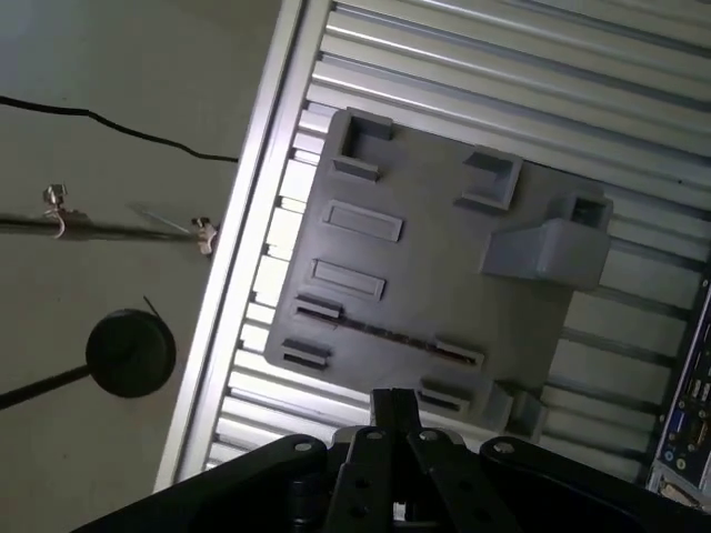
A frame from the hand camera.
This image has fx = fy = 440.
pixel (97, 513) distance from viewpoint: 1.188 meters
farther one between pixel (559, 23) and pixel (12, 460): Pixel (12, 460)
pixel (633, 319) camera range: 0.341 meters
